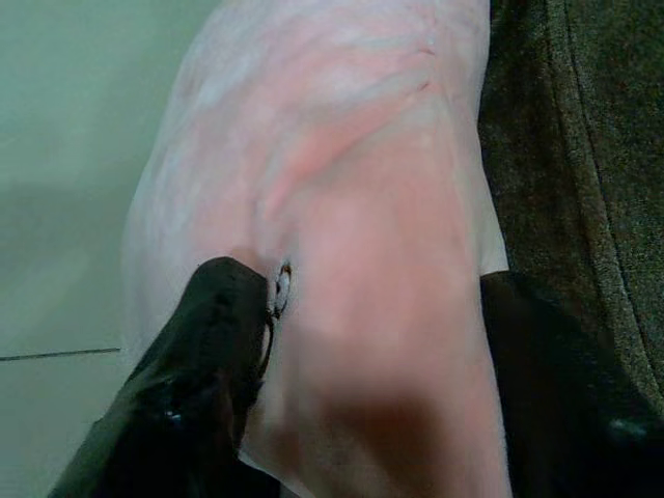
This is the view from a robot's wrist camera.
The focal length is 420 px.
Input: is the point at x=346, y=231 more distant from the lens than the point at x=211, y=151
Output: no
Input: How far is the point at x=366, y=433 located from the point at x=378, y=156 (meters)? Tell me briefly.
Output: The estimated distance from the point at x=378, y=156 to the point at x=366, y=433 is 0.051 metres.
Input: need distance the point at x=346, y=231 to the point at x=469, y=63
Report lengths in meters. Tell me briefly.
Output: Between the point at x=346, y=231 and the point at x=469, y=63, the distance is 0.087 metres.
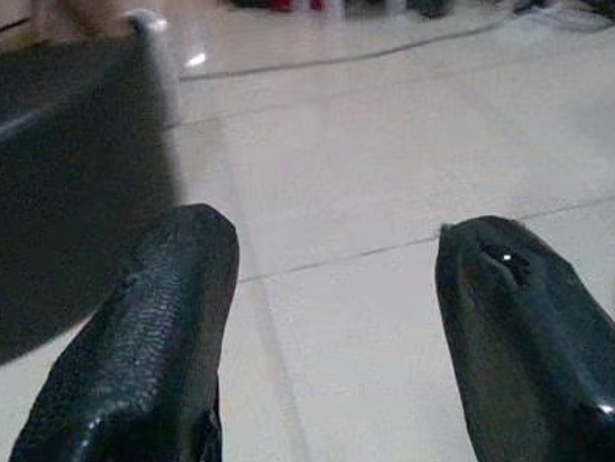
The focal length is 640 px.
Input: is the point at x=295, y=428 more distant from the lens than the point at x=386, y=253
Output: no
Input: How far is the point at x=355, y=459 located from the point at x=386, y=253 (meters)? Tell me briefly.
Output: The estimated distance from the point at x=386, y=253 to the point at x=355, y=459 is 0.370 metres.
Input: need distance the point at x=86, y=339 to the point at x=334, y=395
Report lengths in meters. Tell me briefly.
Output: Between the point at x=86, y=339 and the point at x=334, y=395, the distance is 0.794 metres.
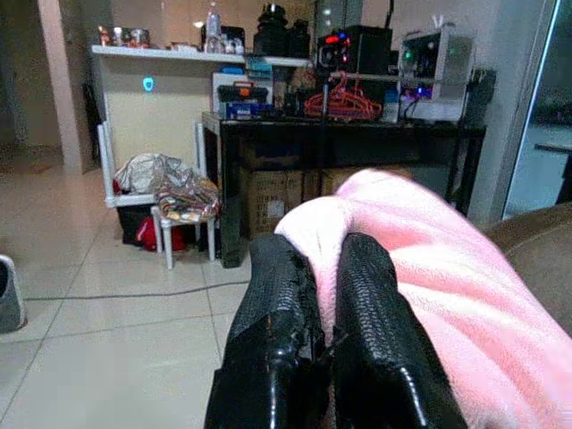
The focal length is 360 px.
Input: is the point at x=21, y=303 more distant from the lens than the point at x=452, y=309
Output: yes
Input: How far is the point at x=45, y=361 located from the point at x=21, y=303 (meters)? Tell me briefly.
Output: The estimated distance from the point at x=21, y=303 to the point at x=45, y=361 is 0.253 metres.
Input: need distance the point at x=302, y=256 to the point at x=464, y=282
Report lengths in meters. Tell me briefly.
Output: Between the point at x=302, y=256 and the point at x=464, y=282, the distance is 0.060 metres.
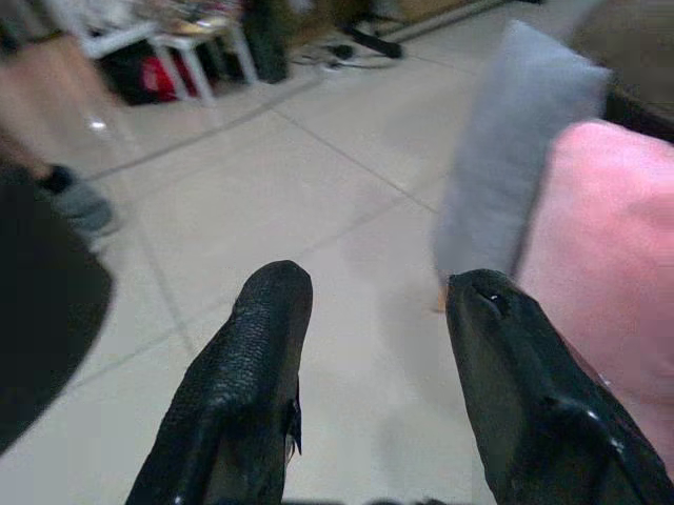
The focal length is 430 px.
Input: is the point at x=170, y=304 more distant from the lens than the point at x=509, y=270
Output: yes
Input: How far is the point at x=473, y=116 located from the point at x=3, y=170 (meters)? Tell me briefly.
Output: The estimated distance from the point at x=3, y=170 to the point at x=473, y=116 is 0.861 metres.
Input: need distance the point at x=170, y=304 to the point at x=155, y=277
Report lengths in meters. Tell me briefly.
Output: Between the point at x=170, y=304 and the point at x=155, y=277, the distance is 0.112 metres.
